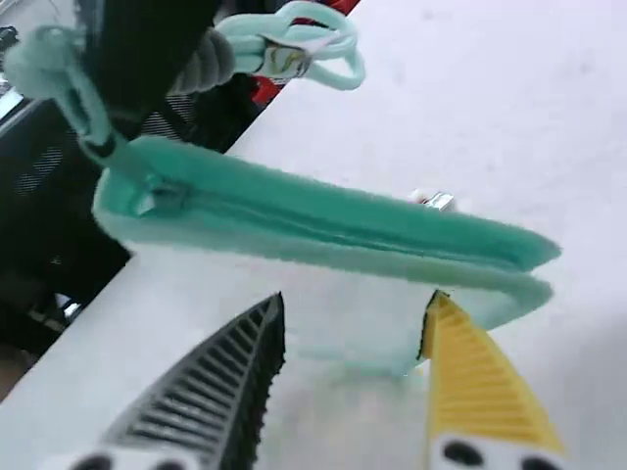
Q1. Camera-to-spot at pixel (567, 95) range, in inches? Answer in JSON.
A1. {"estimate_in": 14.3}

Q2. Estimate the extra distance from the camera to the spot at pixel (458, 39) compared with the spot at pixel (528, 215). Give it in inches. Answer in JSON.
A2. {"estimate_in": 6.9}

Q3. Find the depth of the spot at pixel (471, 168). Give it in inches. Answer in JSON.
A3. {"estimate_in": 14.6}

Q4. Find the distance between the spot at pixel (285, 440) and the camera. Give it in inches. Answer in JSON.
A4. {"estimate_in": 12.2}

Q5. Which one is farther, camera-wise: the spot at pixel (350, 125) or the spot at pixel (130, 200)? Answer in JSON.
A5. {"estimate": "spot at pixel (350, 125)"}

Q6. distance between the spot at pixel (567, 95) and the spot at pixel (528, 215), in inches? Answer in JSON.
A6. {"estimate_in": 4.8}

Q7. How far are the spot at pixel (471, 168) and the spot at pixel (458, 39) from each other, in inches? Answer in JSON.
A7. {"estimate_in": 8.1}

